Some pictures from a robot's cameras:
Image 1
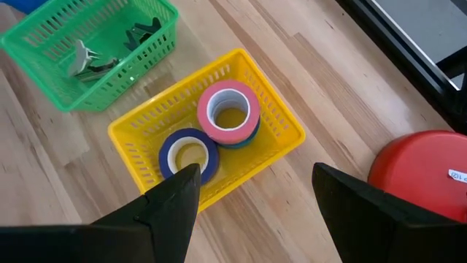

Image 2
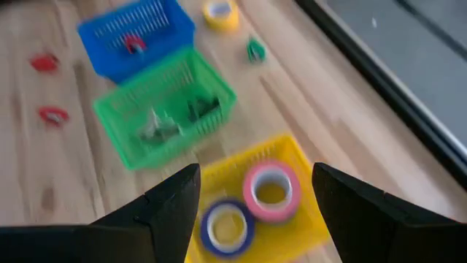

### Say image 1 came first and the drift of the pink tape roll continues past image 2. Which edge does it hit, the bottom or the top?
The bottom.

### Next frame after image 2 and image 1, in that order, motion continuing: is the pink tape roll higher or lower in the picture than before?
Higher.

